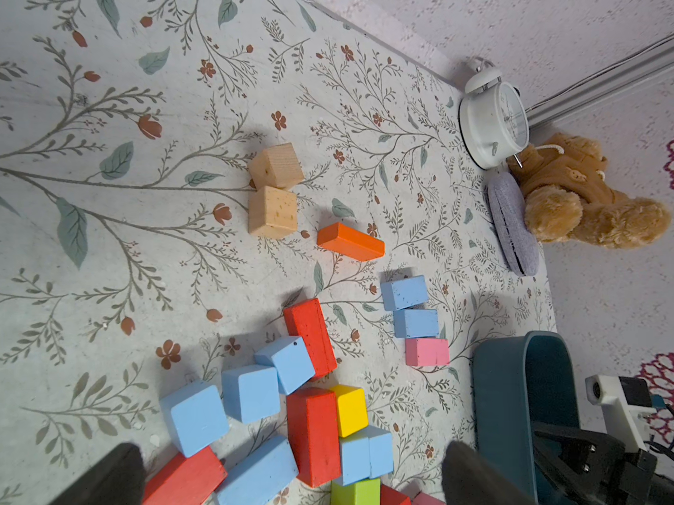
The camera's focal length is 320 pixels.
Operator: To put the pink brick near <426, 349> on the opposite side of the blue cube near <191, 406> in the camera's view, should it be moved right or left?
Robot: left
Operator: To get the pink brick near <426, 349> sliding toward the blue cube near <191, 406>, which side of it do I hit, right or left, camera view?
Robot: right
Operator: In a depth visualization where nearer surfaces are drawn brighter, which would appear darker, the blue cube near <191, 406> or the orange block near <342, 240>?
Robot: the orange block
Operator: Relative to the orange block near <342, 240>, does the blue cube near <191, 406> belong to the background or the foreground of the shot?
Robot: the foreground
